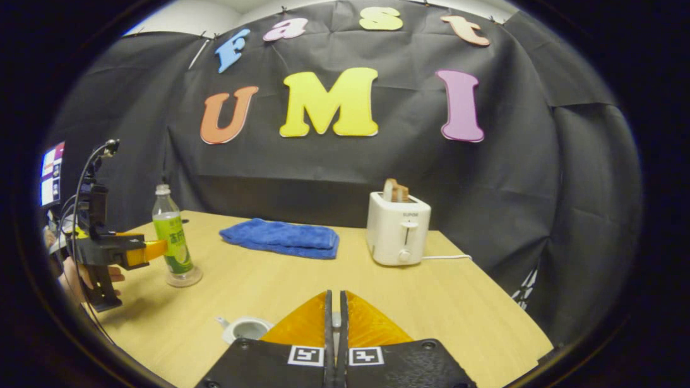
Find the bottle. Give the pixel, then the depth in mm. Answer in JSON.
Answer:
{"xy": [172, 240], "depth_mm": 261}

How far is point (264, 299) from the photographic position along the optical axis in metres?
0.29

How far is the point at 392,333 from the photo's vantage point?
80 millimetres

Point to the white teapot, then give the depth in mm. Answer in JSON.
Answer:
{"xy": [244, 329], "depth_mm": 166}

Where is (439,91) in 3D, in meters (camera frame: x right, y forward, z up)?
(0.317, 0.540, 0.393)

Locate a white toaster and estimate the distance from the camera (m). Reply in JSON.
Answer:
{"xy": [399, 231], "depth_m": 0.430}

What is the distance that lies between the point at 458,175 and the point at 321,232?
1.607ft

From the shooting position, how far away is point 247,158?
692 millimetres

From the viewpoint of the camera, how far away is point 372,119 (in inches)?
24.22

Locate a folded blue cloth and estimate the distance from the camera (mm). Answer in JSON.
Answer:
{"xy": [281, 237], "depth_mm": 532}

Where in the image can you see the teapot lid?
(335, 320)

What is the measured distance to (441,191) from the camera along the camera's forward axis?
622 mm

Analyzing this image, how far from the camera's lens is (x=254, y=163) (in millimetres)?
691

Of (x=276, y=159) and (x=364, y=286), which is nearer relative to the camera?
(x=364, y=286)

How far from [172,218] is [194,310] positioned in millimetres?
193

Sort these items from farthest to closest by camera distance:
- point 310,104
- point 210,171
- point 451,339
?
point 210,171 → point 310,104 → point 451,339

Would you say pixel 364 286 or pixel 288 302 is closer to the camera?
pixel 288 302

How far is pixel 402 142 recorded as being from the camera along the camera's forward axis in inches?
23.76

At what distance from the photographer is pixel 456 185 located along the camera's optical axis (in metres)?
0.60

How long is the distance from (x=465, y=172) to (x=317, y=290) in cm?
59.4

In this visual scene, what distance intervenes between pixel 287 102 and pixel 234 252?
0.60 meters

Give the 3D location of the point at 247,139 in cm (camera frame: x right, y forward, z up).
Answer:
(-37.1, 68.6, 24.2)

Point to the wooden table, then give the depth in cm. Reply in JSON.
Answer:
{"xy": [313, 275], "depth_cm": 39.7}
